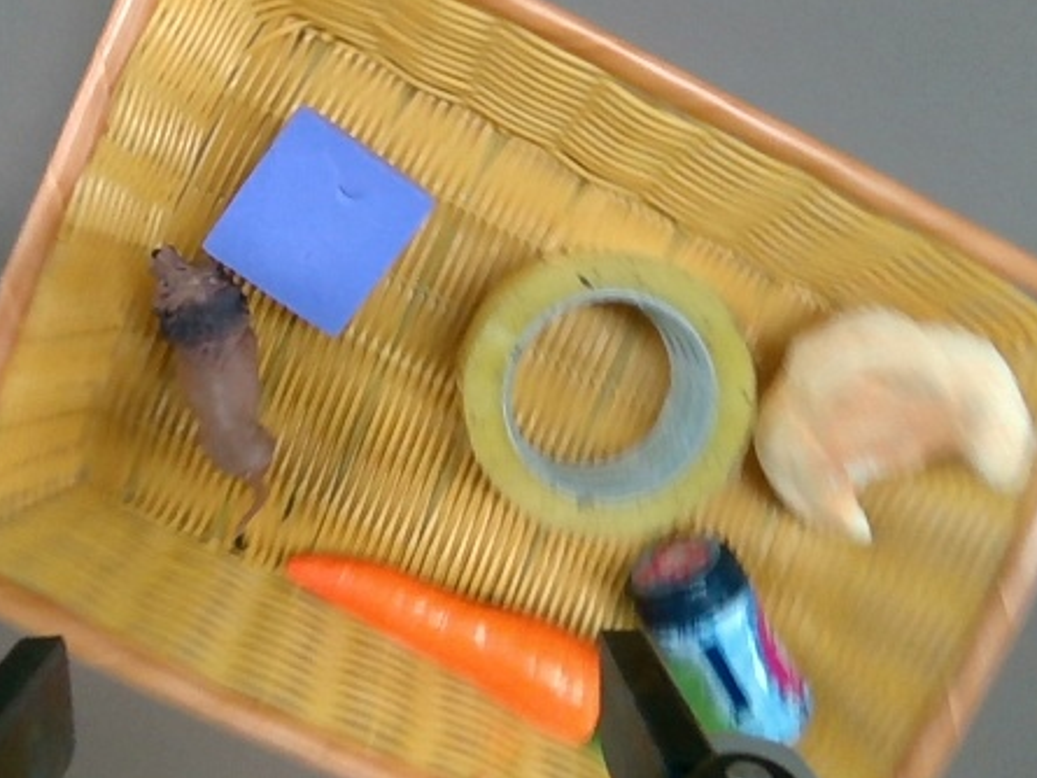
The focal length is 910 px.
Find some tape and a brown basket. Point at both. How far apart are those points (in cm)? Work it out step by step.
Tape: pixel (632, 494), depth ≈ 35.0 cm
Brown basket: pixel (73, 513), depth ≈ 36.8 cm
Gap in the image plane ≈ 22.4 cm
Depth gap = 36.8 − 35.0 = 1.8 cm
Straight-line distance = √(gap in the image plane² + depth gap²) = √(22.4² + 1.8²) = 22.5 cm
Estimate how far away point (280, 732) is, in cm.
33.8
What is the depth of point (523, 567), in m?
0.399
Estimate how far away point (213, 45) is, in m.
0.350
